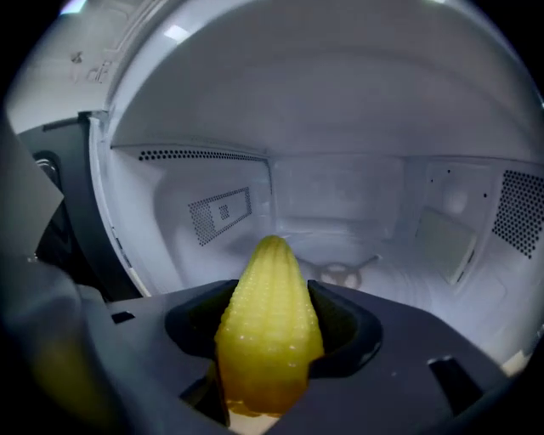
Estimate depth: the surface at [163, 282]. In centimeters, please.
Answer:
7.5
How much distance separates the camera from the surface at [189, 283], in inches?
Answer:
4.0
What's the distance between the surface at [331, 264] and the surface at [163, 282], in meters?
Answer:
0.216
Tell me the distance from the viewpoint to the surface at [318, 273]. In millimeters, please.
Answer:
180
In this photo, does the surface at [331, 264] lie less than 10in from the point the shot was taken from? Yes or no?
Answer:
Yes
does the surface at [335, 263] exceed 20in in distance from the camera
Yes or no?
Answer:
No
